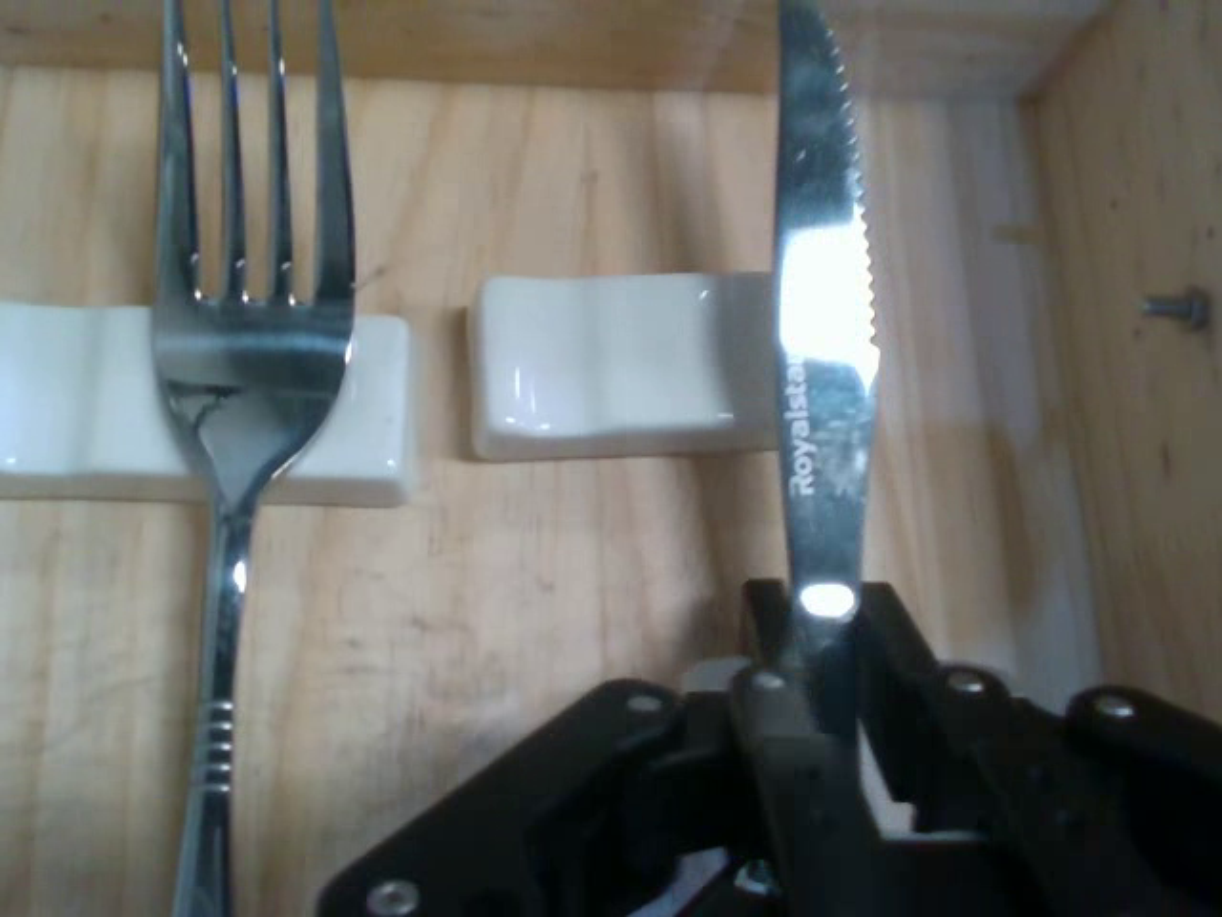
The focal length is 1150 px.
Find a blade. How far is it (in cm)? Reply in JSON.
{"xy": [825, 300], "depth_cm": 18.1}
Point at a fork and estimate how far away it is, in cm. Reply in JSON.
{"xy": [252, 367], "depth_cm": 20.1}
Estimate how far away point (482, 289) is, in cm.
22.0
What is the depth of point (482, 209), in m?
0.238
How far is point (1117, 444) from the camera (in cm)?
22.8
